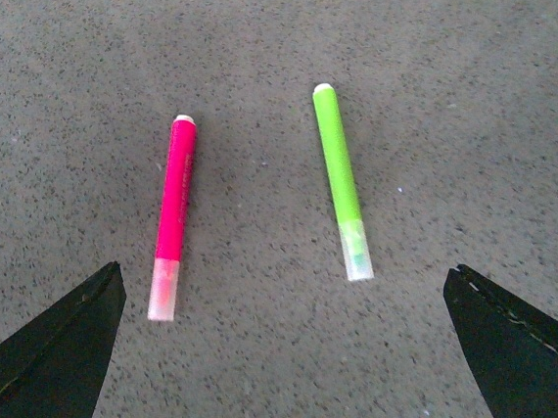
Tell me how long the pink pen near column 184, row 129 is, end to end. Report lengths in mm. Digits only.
130
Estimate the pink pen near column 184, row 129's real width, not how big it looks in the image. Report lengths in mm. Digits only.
14
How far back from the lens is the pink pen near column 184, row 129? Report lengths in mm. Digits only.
257
